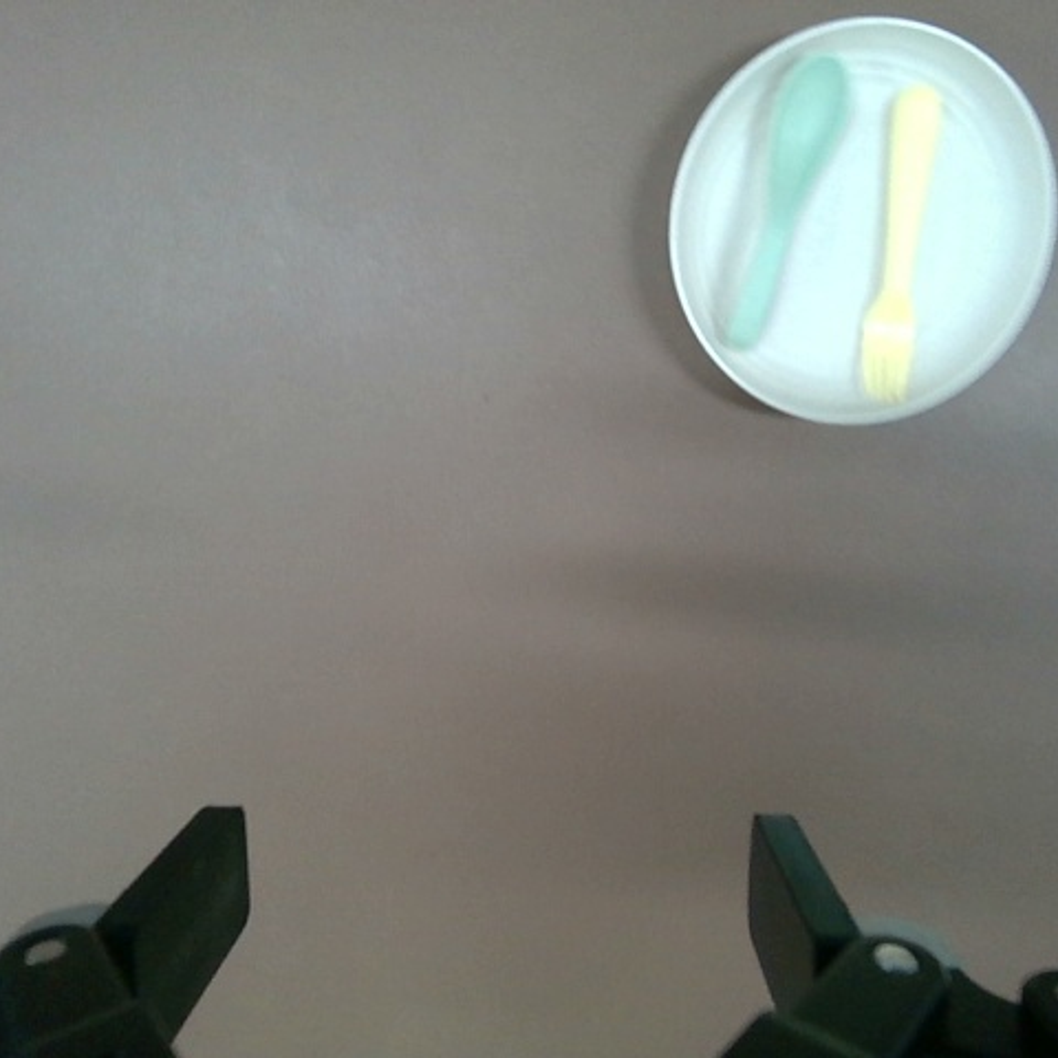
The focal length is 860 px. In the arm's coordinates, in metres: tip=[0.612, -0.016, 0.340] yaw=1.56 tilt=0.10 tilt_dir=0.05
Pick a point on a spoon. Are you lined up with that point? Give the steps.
Spoon: at (783, 197)
Where the gripper would land: (532, 534)
Offset right in the picture ≈ 0.139 m
Offset up in the picture ≈ 0.182 m
Picture right, in the arm's axes = (cos(yaw), sin(yaw)) = (cos(1.56), sin(1.56)) = (0.011, 1.000)
Picture up, in the arm's axes = (-sin(yaw), cos(yaw)) = (-1.000, 0.011)
Move = offset right * picture right + offset up * picture up = 0.139 * (0.011, 1.000) + 0.182 * (-1.000, 0.011) = (-0.180, 0.141) m
Target = tip + move = (0.612, -0.016) + (-0.180, 0.141) = (0.432, 0.125) m
Length of the move = sqrt((-0.180)^2 + 0.141^2) = 0.229 m
Lined up (within 0.02 m)? 0.229 >= 0.02, so no
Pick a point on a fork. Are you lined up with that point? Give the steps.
Fork: at (902, 232)
Where the gripper would land: (532, 534)
Offset right in the picture ≈ 0.204 m
Offset up in the picture ≈ 0.163 m
Picture right, in the arm's axes = (cos(yaw), sin(yaw)) = (cos(1.56), sin(1.56)) = (0.011, 1.000)
Picture up, in the arm's axes = (-sin(yaw), cos(yaw)) = (-1.000, 0.011)
Move = offset right * picture right + offset up * picture up = 0.204 * (0.011, 1.000) + 0.163 * (-1.000, 0.011) = (-0.161, 0.206) m
Target = tip + move = (0.612, -0.016) + (-0.161, 0.206) = (0.451, 0.190) m
Length of the move = sqrt((-0.161)^2 + 0.206^2) = 0.261 m
Lined up (within 0.02 m)? 0.261 >= 0.02, so no
